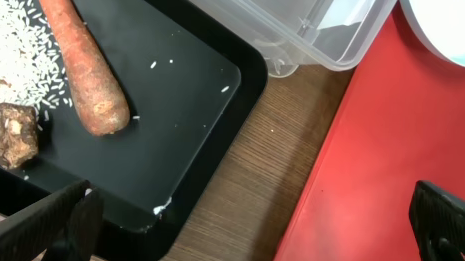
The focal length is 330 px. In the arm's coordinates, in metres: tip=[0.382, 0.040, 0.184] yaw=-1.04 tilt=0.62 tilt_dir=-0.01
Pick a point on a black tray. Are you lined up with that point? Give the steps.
Black tray: at (151, 163)
Spot straight below the gripper: (175, 135)
Offset right in the image ≈ -0.019 m
Offset up in the image ≈ -0.024 m
Image right, in the arm's axes = (cos(yaw), sin(yaw)) = (cos(-1.04), sin(-1.04)) = (0.506, -0.862)
Image up, in the arm's axes = (-sin(yaw), cos(yaw)) = (0.862, 0.506)
Move = offset right × image right + offset up × image up = -0.019 × (0.506, -0.862) + (-0.024) × (0.862, 0.506) = (-0.030, 0.004) m
New position = tip + move = (0.382, 0.040) + (-0.030, 0.004) = (0.352, 0.044) m
Length of the move = √((-0.030)² + 0.004²) = 0.030 m
Lined up (within 0.02 m)? 0.030 ≥ 0.02, so no
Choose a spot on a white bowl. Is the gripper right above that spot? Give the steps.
White bowl: at (460, 1)
Spot straight below the gripper: (175, 135)
Offset right in the image ≈ 0.330 m
Offset up in the image ≈ 0.151 m
Image right, in the arm's axes = (cos(yaw), sin(yaw)) = (cos(-1.04), sin(-1.04)) = (0.506, -0.862)
Image up, in the arm's axes = (-sin(yaw), cos(yaw)) = (0.862, 0.506)
Move = offset right × image right + offset up × image up = 0.330 × (0.506, -0.862) + 0.151 × (0.862, 0.506) = (0.297, -0.208) m
New position = tip + move = (0.382, 0.040) + (0.297, -0.208) = (0.679, -0.168) m
Length of the move = √(0.297² + (-0.208)²) = 0.363 m
Lined up (within 0.02 m)? 0.363 ≥ 0.02, so no
